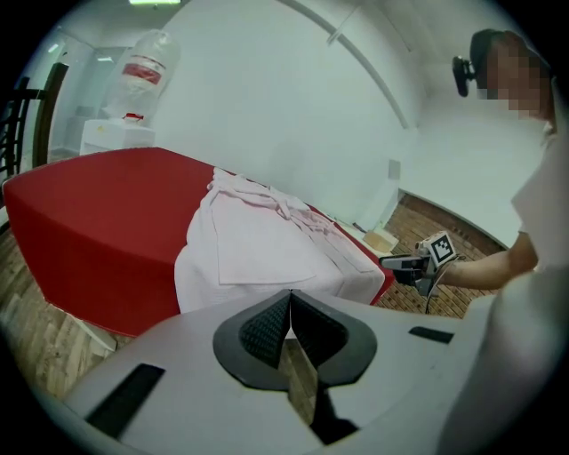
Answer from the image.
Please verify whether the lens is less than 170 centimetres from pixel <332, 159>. yes
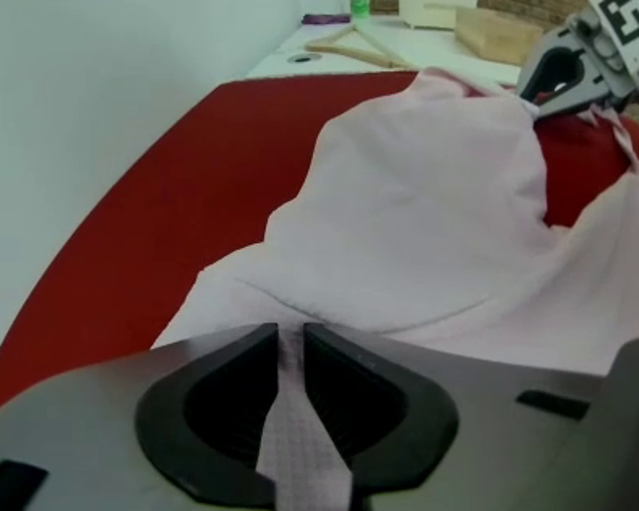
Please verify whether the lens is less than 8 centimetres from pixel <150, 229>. no
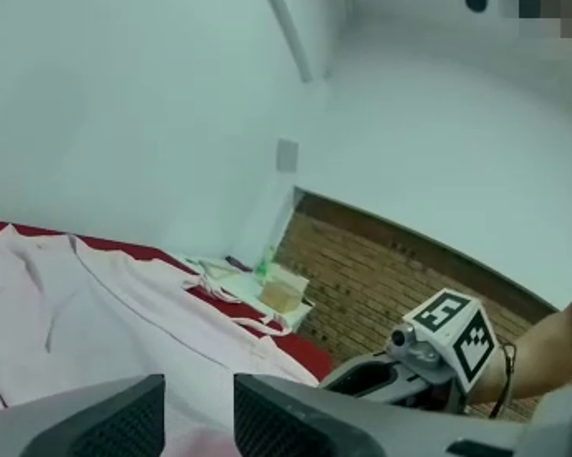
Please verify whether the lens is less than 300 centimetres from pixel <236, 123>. yes
